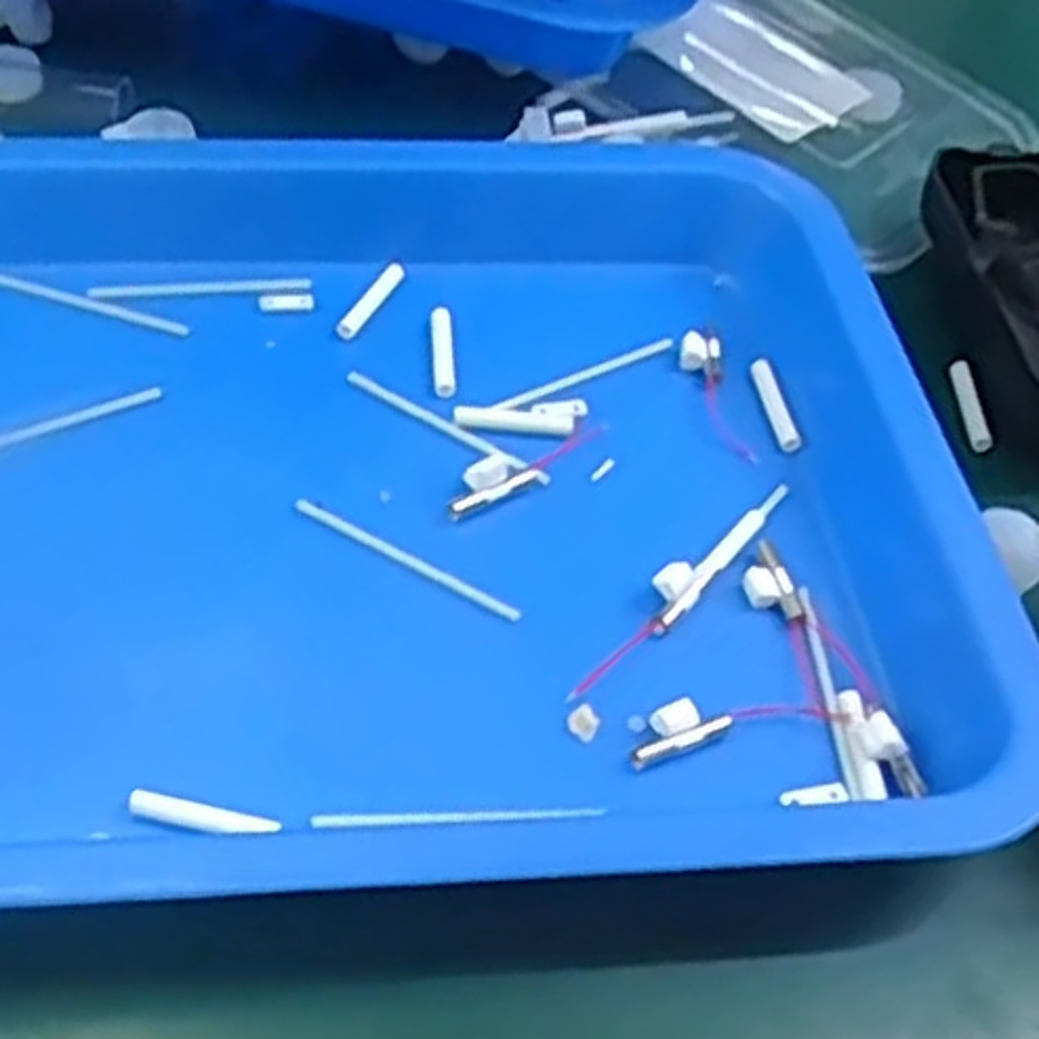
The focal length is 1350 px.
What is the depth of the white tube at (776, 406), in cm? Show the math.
Endpoints: (755, 359), (794, 453)
Actual span: about 2.6 cm
Span in the image = sqrt((794 - 755)^2 + (453 - 359)^2) = 102 px
Distance from the camera = focal length * actual span / span in the image = 1350 * 2.6 / 102 = 34.4 cm
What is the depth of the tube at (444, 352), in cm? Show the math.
Endpoints: (439, 306), (445, 399)
Actual span: about 2.5 cm
Span in the image = sqrt((445 - 439)^2 + (399 - 306)^2) = 93 px
Distance from the camera = focal length * actual span / span in the image = 1350 * 2.5 / 93 = 36.3 cm
